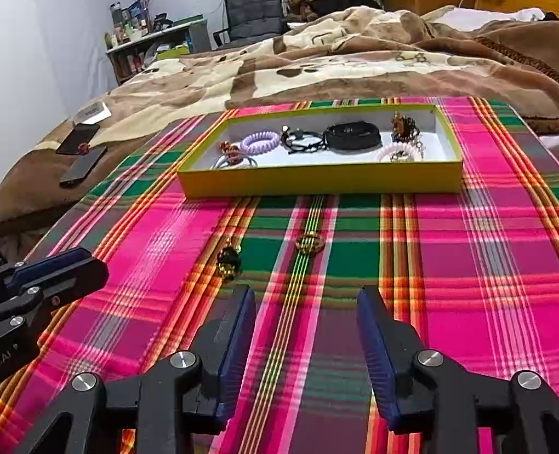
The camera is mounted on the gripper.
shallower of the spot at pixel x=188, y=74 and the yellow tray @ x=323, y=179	the yellow tray @ x=323, y=179
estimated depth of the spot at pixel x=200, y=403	7.1 cm
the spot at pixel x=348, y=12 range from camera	131.5 cm
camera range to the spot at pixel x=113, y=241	31.8 cm
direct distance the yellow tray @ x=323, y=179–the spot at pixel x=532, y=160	24.0 cm
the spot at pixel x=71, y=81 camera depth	175.6 cm
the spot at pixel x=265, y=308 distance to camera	22.1 cm
